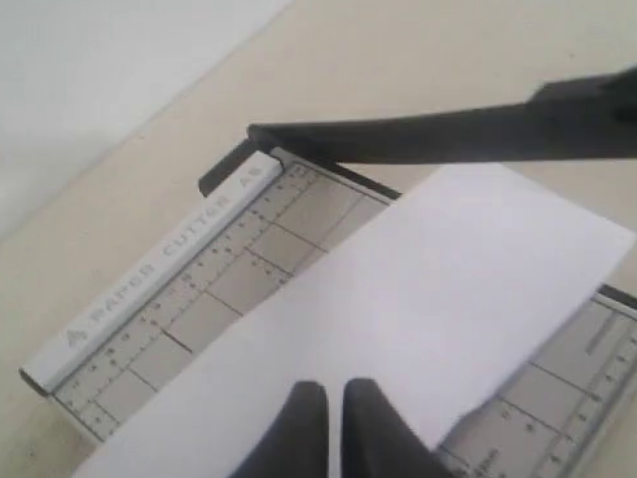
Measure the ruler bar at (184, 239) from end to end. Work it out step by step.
Physical span ~ 16.5 cm
Edges: (32, 384), (271, 158)
Span in pixels = sqrt((271 - 32)**2 + (384 - 158)**2) = 329 px
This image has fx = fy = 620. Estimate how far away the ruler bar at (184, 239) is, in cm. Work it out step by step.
Depth = focal length * physical span / span in pixels = 620 * 16.5 / 329 = 31.1 cm
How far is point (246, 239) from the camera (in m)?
0.325
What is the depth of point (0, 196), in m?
0.402
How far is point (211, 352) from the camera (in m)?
0.287
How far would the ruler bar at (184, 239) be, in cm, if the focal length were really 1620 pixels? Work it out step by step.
Depth = focal length * physical span / span in pixels = 1620 * 16.5 / 329 = 81.2 cm
